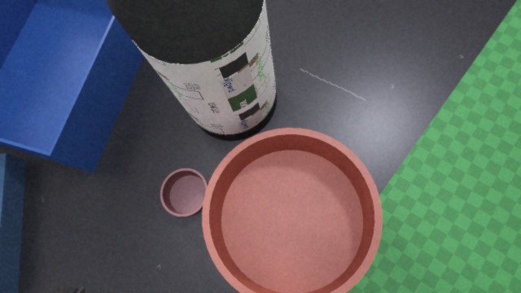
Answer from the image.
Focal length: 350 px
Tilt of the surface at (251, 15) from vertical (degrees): 0
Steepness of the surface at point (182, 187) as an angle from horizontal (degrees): 0
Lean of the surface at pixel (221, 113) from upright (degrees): 0
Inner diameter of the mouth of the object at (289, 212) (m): 0.092
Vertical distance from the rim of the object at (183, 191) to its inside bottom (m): 0.011
